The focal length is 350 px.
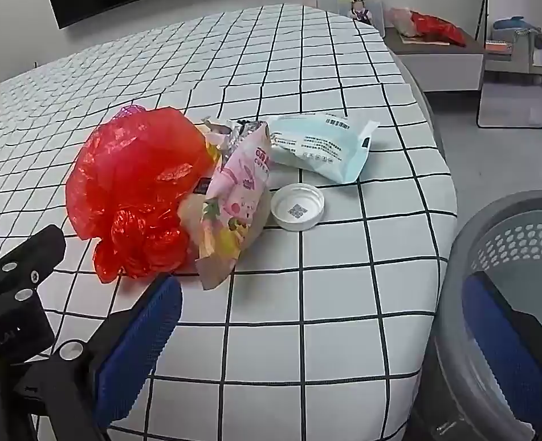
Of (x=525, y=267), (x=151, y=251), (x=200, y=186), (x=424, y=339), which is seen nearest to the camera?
(x=424, y=339)

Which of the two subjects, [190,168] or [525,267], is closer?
[190,168]

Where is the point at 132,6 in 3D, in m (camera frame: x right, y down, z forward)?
(-0.683, -0.953, 1.316)

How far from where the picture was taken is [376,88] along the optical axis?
1.202 feet

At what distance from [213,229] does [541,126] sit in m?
1.815

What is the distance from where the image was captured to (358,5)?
1.238 metres

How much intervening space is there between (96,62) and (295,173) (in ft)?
2.020

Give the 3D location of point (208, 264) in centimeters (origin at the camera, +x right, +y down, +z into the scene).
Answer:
(-3.3, 2.3, 18.4)

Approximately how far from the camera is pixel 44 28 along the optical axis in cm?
137.0

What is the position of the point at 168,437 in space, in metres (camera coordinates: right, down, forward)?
(-0.063, 0.124, 0.168)

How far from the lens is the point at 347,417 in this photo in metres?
0.162

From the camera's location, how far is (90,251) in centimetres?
27.4

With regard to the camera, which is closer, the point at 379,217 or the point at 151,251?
the point at 151,251

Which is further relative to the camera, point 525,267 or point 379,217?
point 525,267

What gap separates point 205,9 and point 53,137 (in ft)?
3.956

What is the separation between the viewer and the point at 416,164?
0.894ft

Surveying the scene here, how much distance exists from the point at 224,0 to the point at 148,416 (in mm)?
1547

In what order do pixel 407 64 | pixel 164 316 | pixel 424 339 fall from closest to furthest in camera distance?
pixel 164 316 < pixel 424 339 < pixel 407 64

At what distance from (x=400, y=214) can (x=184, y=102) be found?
0.982 feet

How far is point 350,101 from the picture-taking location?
1.165 ft

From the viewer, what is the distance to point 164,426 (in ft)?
0.568

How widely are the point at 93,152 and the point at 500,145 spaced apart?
158.2 cm

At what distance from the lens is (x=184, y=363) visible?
19.9 centimetres
